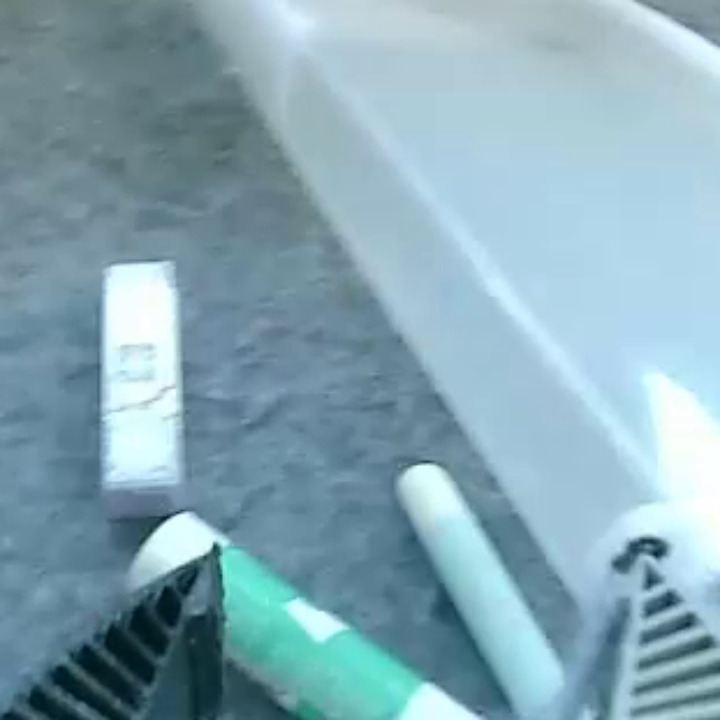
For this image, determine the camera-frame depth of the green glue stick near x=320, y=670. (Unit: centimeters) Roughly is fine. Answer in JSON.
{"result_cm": 20}
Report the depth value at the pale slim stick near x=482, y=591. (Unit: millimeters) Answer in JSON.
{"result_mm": 220}
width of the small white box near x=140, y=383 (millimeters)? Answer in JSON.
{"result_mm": 19}
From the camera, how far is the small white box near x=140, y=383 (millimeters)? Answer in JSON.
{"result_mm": 243}
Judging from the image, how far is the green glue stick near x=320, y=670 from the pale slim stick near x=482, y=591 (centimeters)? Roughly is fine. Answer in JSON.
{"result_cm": 4}
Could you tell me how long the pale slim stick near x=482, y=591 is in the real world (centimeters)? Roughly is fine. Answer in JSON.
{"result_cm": 6}
